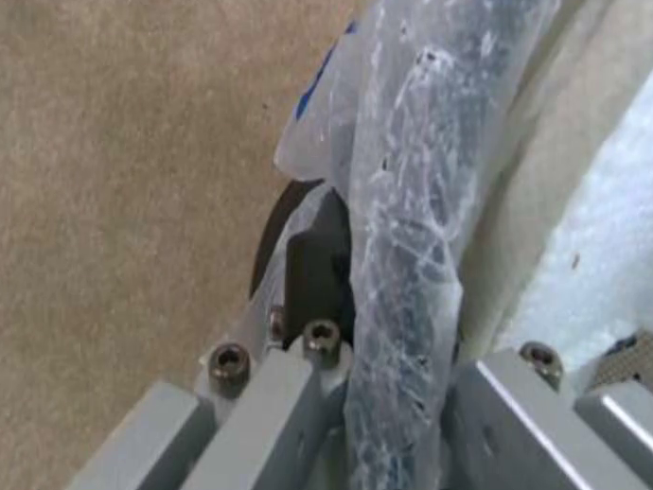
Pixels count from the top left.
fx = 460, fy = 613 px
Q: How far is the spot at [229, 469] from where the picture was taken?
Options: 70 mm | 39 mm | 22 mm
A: 70 mm
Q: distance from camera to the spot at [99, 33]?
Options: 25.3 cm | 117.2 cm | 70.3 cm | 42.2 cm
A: 42.2 cm
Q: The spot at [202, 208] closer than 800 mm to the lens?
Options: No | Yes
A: Yes
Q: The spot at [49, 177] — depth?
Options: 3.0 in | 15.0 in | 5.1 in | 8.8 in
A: 15.0 in
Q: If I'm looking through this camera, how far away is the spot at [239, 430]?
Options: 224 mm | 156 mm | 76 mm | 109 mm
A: 76 mm
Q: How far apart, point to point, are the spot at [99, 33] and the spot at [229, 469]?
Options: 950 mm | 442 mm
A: 442 mm
